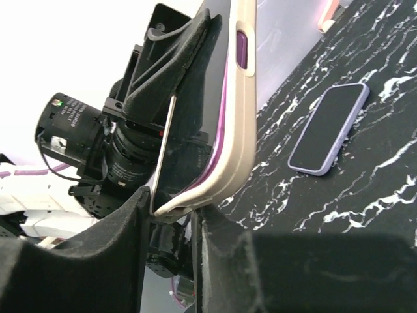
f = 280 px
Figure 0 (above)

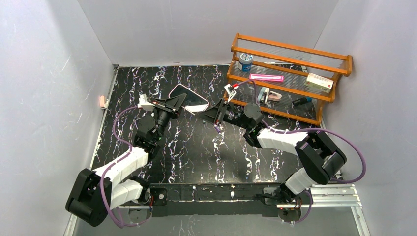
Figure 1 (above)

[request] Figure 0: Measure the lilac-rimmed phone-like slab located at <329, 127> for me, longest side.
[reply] 15.4cm
